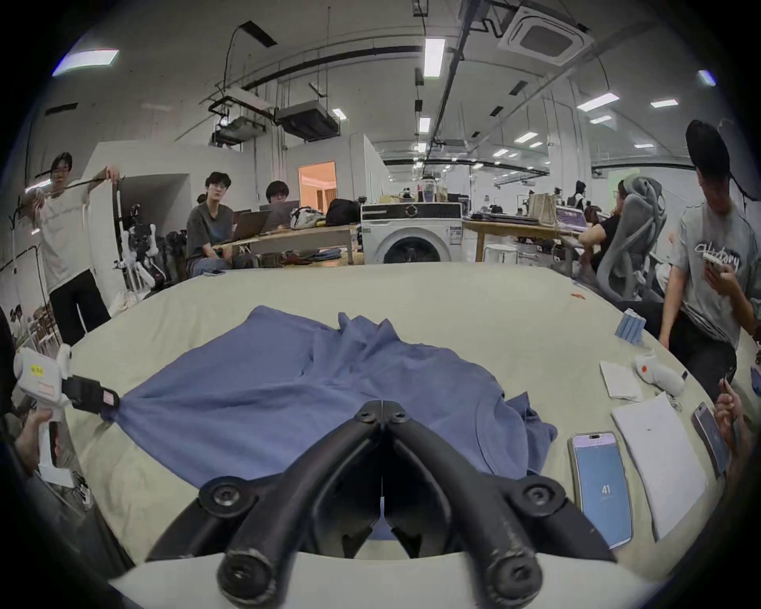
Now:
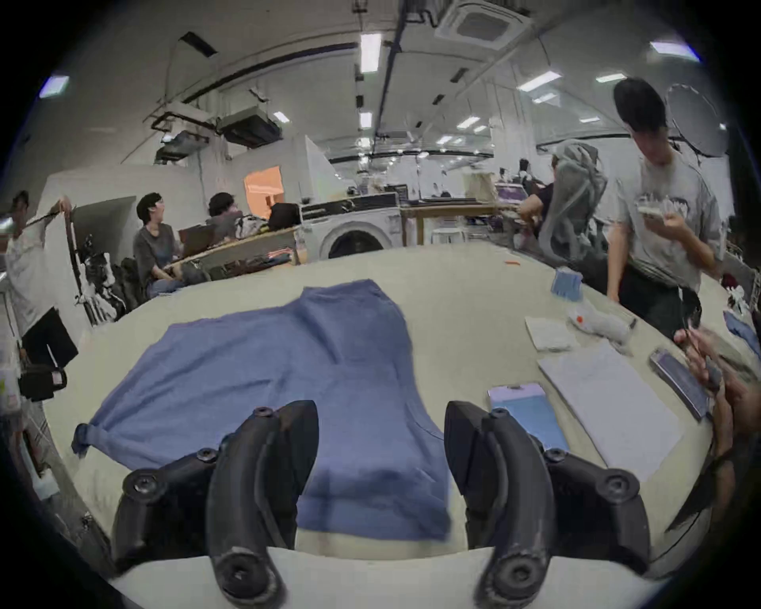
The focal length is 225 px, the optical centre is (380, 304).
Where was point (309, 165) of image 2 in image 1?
[365, 164]
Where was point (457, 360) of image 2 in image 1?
[542, 402]
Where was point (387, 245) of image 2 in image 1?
[445, 256]
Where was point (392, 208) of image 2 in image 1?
[454, 219]
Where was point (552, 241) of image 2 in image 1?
[610, 274]
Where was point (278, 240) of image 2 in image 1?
[334, 237]
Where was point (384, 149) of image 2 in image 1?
[439, 156]
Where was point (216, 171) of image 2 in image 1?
[271, 160]
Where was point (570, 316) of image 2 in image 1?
[636, 365]
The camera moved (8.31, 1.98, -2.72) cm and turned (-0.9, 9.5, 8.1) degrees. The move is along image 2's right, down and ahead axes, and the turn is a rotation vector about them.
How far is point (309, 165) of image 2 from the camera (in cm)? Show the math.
Same point in image 1: (365, 164)
Lens distortion: too large to triangulate
Estimated depth ~ 514.7 cm
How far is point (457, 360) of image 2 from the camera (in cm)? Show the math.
Same point in image 1: (542, 402)
Lens distortion: too large to triangulate
Estimated depth ~ 29.2 cm
